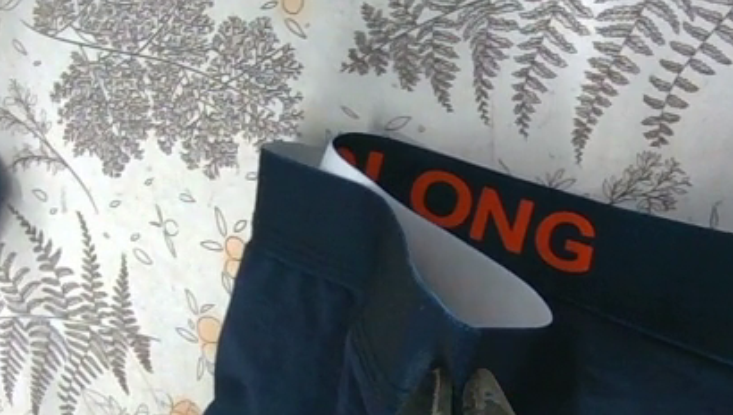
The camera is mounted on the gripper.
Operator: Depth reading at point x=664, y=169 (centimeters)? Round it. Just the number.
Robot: 21
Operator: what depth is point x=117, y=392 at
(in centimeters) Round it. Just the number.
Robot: 34
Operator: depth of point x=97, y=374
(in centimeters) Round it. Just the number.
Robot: 34
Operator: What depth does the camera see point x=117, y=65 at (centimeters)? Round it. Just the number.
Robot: 31
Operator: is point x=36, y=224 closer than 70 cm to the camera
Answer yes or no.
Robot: yes
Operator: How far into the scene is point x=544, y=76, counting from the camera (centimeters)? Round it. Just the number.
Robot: 22
